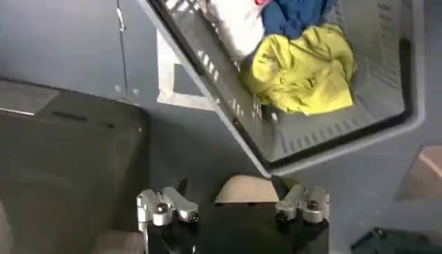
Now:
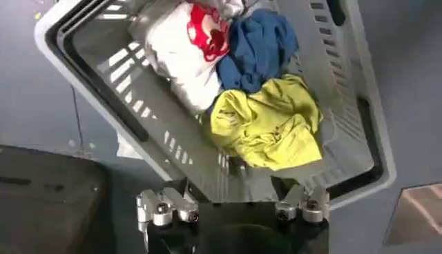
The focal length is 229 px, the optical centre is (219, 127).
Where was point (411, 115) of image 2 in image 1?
out of view
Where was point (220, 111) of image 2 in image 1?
[263, 55]
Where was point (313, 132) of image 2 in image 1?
[347, 79]
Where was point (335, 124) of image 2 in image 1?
[369, 72]
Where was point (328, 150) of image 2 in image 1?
[358, 97]
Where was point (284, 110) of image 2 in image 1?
[322, 57]
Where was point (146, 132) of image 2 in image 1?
[202, 68]
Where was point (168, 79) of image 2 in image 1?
[213, 25]
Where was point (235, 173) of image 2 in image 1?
[267, 119]
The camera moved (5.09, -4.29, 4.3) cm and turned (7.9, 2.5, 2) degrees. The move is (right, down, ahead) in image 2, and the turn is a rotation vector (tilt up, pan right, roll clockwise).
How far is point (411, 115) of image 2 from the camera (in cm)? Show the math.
Match in image 1: out of view, so can't triangulate
Depth ≈ 46.4 cm
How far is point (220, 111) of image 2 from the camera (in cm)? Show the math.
Match in image 1: (263, 55)
Lens distortion: small
Without the rotation = (263, 55) rotated by (-7.9, -2.5, -2) degrees = (250, 88)
Shift in x = 250 - 220 = 30 px
Pixels from centre = 250 - 219 = 31 px
Depth = (focal length * move right - pixels from centre * move ahead) / shift = (229 * 5.09 - 31 * 4.3) / 30 = (1165.61 - 133.3) / 30 = 1032.31 / 30 = 34.4 cm
